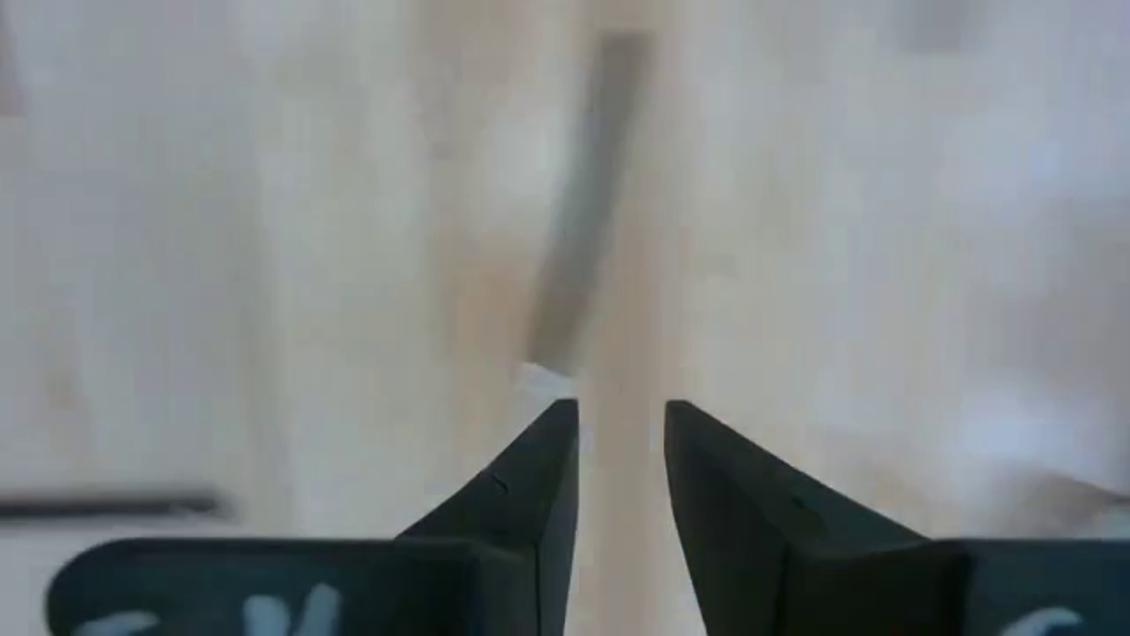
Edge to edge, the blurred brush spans 1.6 centimetres.
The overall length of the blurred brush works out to 10.6 centimetres.
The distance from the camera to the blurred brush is 17.9 centimetres.
